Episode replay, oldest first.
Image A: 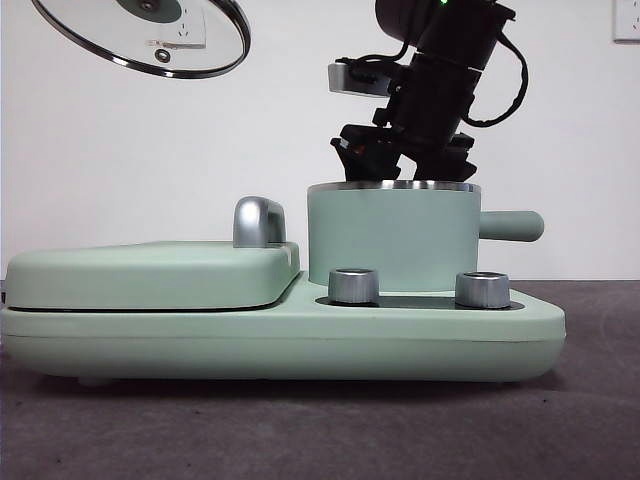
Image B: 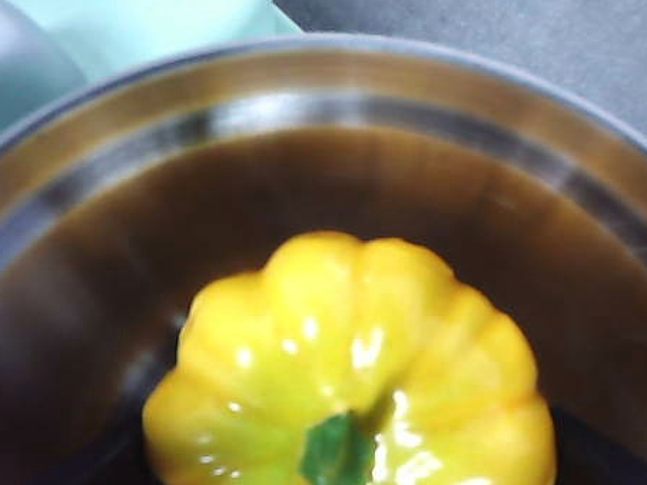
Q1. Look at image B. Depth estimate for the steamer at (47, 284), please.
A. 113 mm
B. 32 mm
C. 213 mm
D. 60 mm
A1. A

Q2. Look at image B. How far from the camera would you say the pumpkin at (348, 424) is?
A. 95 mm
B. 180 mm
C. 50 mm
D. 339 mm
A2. A

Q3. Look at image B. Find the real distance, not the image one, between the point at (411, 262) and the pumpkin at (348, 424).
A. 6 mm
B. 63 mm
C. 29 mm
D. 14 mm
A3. C

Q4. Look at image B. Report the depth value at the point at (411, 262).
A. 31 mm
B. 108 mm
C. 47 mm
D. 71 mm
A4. B

